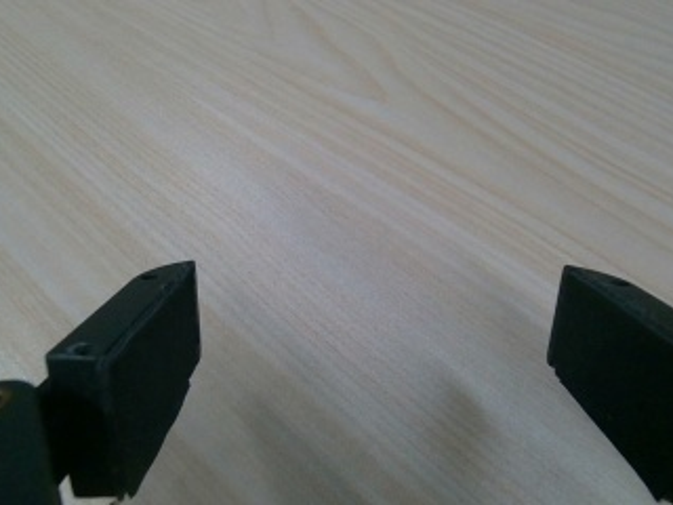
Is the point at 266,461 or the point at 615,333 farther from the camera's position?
the point at 266,461

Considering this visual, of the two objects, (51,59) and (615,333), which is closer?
(615,333)

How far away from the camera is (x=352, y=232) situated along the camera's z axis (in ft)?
0.472

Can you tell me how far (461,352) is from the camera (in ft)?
0.417

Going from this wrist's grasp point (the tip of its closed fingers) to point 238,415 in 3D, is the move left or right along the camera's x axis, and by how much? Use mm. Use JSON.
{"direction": "left", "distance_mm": 32}

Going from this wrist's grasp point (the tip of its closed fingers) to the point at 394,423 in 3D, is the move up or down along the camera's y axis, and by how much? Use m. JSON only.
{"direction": "down", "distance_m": 0.035}

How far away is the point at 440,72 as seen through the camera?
18.6cm

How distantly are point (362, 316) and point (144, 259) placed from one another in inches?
2.60

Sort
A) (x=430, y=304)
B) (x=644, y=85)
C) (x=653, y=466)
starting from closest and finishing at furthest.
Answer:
(x=653, y=466), (x=430, y=304), (x=644, y=85)

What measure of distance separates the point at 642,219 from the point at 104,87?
19.7 centimetres

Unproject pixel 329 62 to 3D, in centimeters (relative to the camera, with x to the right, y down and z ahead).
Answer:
(-0.3, -7.7, 18.4)

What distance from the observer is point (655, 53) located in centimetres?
20.4

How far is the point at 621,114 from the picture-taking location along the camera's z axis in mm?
182

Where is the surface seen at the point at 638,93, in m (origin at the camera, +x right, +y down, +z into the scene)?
(0.124, -0.065, 0.189)

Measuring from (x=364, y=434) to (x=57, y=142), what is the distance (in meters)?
0.137

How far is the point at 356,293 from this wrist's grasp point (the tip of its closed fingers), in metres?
0.021

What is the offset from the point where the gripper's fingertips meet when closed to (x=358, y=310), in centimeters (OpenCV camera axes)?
(-0.1, 0.8, 1.8)

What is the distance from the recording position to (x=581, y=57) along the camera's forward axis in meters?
0.199

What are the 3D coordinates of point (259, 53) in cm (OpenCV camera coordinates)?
(-3.1, -8.0, 18.3)

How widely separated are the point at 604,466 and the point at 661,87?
161mm

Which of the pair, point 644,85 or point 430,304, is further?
point 644,85

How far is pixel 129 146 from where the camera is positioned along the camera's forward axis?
6.05 inches

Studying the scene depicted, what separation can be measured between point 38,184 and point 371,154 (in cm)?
10.9

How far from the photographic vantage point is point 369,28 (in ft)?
0.647

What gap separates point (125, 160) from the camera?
15.1 cm

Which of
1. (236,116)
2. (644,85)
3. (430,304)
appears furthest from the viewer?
(644,85)

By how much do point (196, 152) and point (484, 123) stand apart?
10.6 centimetres
